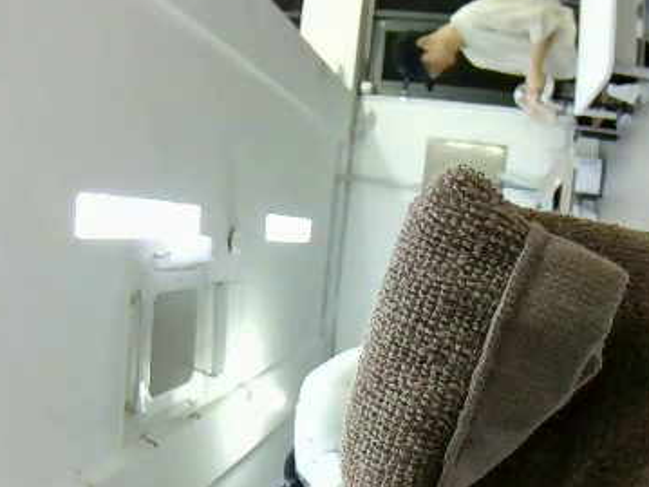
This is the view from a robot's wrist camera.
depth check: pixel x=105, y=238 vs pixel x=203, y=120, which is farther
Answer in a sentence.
Comparing pixel x=105, y=238 with pixel x=203, y=120, the object at greater depth is pixel x=203, y=120.
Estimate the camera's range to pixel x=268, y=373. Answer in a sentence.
In camera coordinates, pixel x=268, y=373 has a depth of 14.1ft.
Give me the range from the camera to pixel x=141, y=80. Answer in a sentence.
The scene depth at pixel x=141, y=80 is 9.0ft.
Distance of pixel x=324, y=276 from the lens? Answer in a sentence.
In this image, the depth of pixel x=324, y=276 is roughly 17.4ft.
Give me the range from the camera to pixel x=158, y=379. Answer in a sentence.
In camera coordinates, pixel x=158, y=379 has a depth of 9.9ft.
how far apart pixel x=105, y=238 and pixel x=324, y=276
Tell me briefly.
Straight-line distance, pixel x=105, y=238 to pixel x=324, y=276: 9.4ft.
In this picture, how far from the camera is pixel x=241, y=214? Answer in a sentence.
From the lens, pixel x=241, y=214 is about 12.5ft away.
